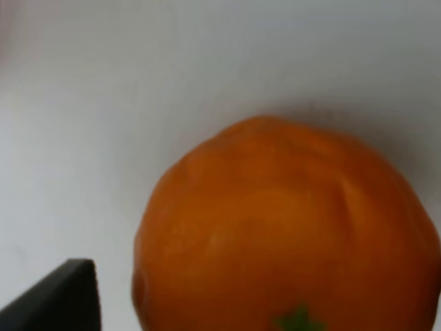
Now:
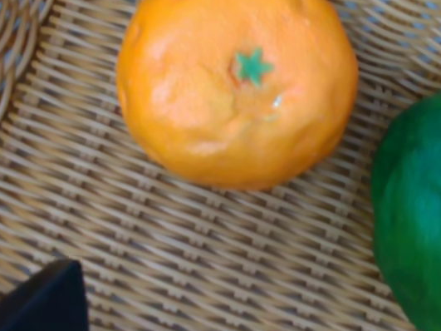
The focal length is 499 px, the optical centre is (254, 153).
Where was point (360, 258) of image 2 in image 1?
out of view
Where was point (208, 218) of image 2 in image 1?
out of view
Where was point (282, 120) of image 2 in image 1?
out of view
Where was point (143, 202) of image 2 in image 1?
out of view
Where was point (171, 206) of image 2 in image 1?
out of view
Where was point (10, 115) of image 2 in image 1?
out of view
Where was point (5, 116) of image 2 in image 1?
out of view
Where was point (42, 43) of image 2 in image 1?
out of view
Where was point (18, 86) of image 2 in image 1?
out of view
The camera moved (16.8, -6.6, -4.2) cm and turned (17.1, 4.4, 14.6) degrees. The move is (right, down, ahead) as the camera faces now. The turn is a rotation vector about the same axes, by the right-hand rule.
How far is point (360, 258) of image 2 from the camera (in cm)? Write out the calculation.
Same point in image 1: out of view, so can't triangulate
Depth: about 19.6 cm
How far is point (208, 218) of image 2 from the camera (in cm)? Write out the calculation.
Same point in image 1: out of view, so can't triangulate
Depth: about 19.2 cm
